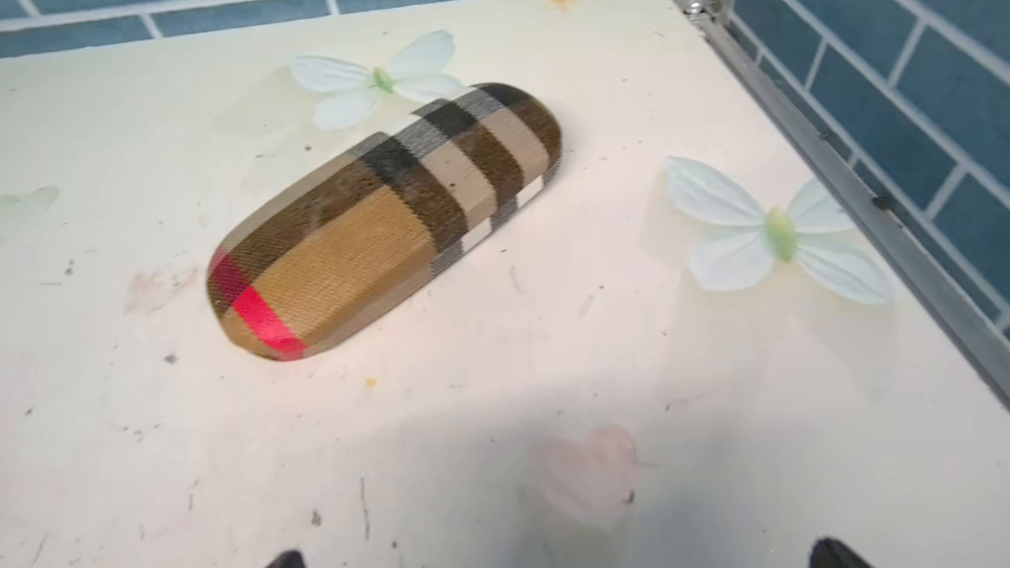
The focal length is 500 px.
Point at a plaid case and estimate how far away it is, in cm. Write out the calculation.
Location: (384, 216)
Endpoints: (222, 327), (546, 109)
Apparent size = √((546 − 222)² + (327 − 109)²) = 391 px
Actual size ≈ 15.7 cm
Depth = focal length × actual size ÷ apparent size = 500 × 15.7 ÷ 391 = 20.1 cm
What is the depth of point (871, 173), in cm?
32.3
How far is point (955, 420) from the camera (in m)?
0.182
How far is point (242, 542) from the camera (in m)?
0.158
